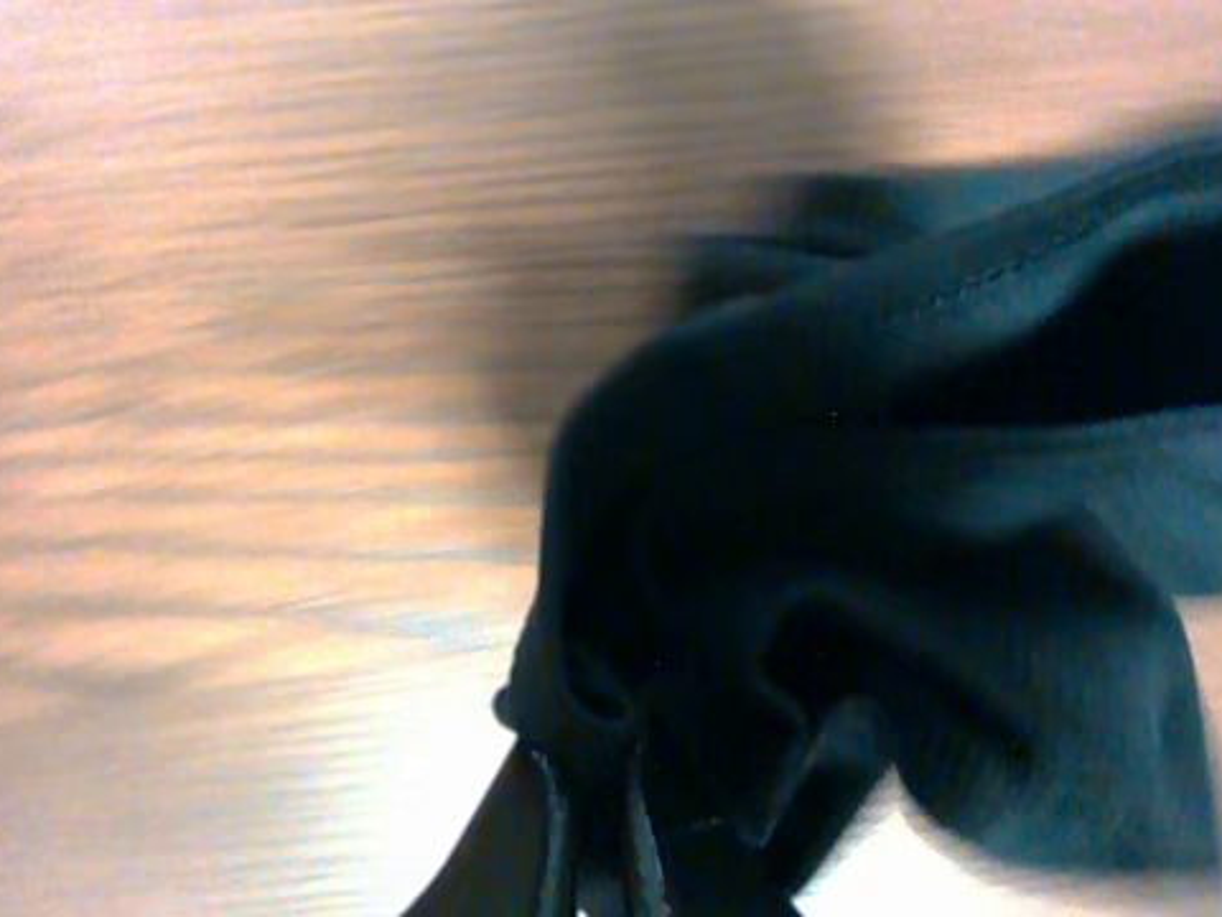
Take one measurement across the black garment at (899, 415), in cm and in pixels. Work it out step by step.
Real size ≈ 16.5 cm
Opposite edges: (877, 180), (939, 822)
Apparent size = √((939 − 877)² + (822 − 180)²) = 645 px
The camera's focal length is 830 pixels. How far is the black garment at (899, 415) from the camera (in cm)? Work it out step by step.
Distance from the camera = focal length × real size ÷ apparent size = 830 × 16.5 ÷ 645 = 21.2 cm
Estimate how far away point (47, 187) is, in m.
0.22
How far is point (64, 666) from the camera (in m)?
0.20
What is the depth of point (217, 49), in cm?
22.1
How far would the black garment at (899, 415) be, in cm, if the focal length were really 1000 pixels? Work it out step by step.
Distance from the camera = focal length × real size ÷ apparent size = 1000 × 16.5 ÷ 645 = 25.6 cm
